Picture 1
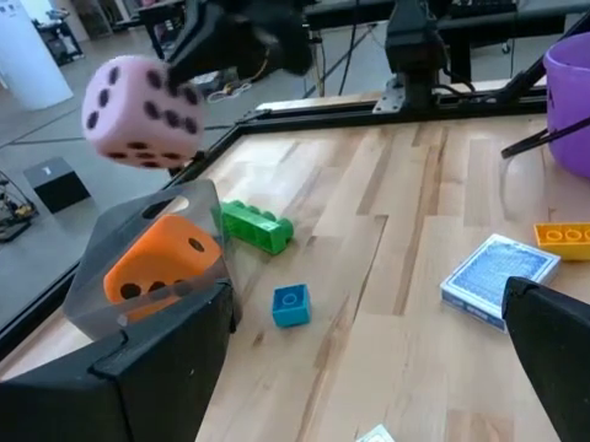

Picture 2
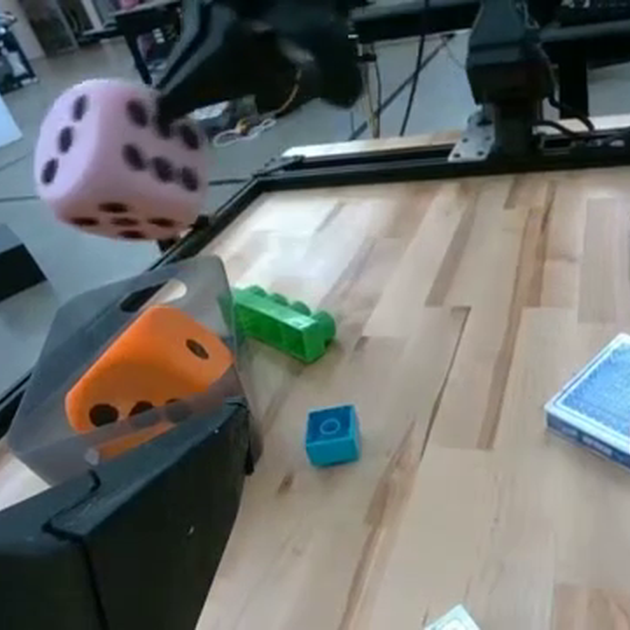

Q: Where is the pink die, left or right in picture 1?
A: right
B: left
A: B
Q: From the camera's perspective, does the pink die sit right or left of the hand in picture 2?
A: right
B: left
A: B
